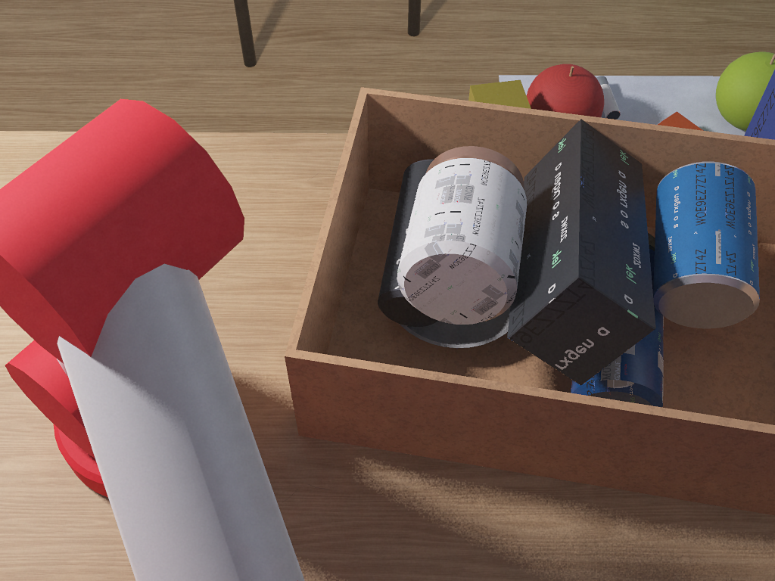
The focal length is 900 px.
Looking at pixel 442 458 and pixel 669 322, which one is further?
pixel 669 322

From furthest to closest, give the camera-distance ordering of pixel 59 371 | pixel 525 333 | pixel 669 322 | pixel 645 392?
1. pixel 669 322
2. pixel 645 392
3. pixel 525 333
4. pixel 59 371

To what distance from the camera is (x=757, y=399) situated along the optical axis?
0.70 m

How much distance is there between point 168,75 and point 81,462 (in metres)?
1.49

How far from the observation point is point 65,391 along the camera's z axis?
1.805ft

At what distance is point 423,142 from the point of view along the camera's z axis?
0.77 m

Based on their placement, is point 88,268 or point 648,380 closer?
point 88,268

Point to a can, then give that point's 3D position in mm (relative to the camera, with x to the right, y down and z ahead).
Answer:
[706, 246], at (229, -32, 644)

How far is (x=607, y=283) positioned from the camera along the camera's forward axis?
57.3 centimetres

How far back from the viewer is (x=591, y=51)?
2020 millimetres

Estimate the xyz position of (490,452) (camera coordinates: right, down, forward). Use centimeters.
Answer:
(7.5, 11.7, 65.2)

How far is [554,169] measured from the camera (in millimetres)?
703

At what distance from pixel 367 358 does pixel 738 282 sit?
0.29m

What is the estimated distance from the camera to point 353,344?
732 millimetres

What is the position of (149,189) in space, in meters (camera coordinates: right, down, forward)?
(-0.109, -0.046, 0.409)

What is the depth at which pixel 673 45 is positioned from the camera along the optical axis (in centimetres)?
203.4

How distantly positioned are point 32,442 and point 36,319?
0.30 meters

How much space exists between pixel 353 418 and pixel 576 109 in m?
0.36

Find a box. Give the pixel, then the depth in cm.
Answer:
(583, 257), 57.6 cm
